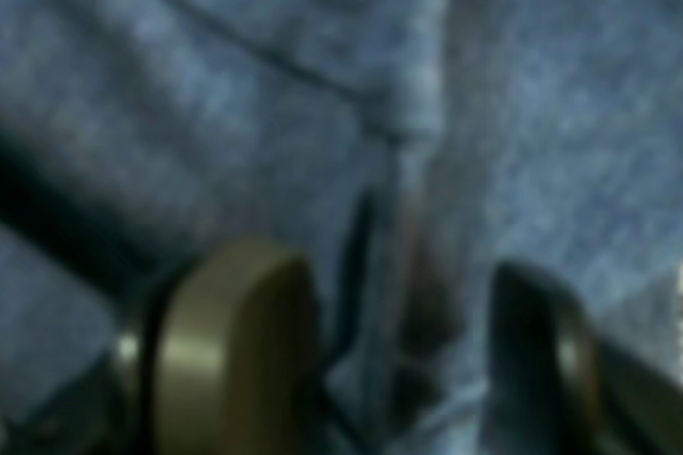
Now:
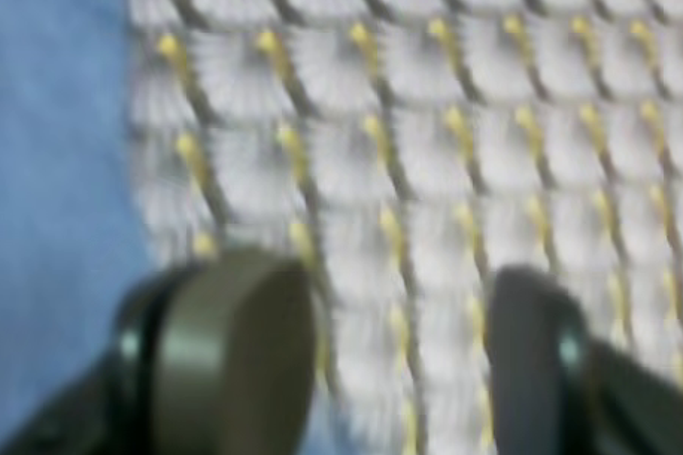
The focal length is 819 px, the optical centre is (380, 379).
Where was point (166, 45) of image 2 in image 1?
out of view
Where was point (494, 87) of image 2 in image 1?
out of view
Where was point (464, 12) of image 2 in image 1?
out of view
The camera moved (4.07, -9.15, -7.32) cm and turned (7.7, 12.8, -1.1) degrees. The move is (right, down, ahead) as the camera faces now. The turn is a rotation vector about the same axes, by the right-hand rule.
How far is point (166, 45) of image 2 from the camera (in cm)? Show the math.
Same point in image 1: out of view, so can't triangulate
Estimated depth ~ 21.5 cm
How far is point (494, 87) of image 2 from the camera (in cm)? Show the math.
Same point in image 1: out of view, so can't triangulate
Estimated depth ~ 25.6 cm
